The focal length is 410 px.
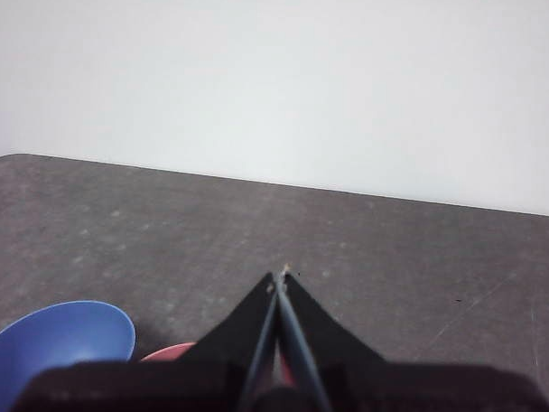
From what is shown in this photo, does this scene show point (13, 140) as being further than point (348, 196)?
Yes

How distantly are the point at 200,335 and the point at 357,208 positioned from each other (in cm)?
41.0

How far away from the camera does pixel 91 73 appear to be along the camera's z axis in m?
0.849

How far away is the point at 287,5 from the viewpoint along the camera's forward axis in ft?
2.312

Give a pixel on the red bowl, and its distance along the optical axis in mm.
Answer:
(166, 351), 402 mm

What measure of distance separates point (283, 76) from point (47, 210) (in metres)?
0.505

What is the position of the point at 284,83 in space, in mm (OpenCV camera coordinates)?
(20, -233, 774)

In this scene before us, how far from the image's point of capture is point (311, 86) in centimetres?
76.5

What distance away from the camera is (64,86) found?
87.6 cm

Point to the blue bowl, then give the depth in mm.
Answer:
(54, 345), 455 mm

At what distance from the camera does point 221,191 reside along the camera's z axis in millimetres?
847

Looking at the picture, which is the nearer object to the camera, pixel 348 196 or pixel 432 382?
pixel 432 382

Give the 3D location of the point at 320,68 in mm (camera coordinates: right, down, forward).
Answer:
(84, -253, 745)

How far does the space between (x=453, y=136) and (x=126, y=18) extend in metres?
0.654

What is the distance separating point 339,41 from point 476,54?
0.228 m

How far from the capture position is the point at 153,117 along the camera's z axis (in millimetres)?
869

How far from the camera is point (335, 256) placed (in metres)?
0.658

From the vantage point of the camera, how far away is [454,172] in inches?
31.05

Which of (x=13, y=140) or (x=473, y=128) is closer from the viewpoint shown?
(x=473, y=128)
